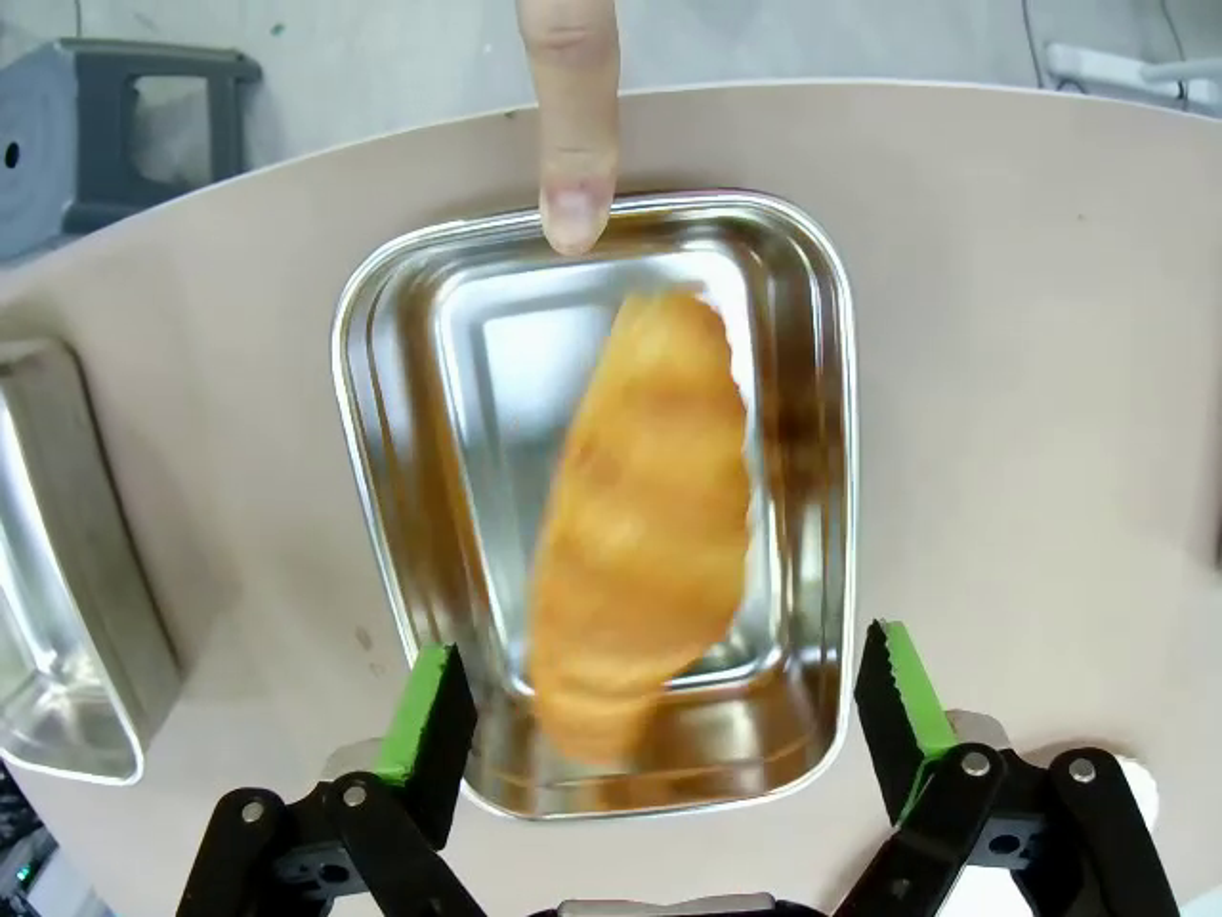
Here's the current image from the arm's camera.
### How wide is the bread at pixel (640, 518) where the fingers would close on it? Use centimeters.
Around 5.3 centimeters.

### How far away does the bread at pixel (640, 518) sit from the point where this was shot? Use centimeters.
Around 16.7 centimeters.

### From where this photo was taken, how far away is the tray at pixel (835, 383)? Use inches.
Around 6.6 inches.

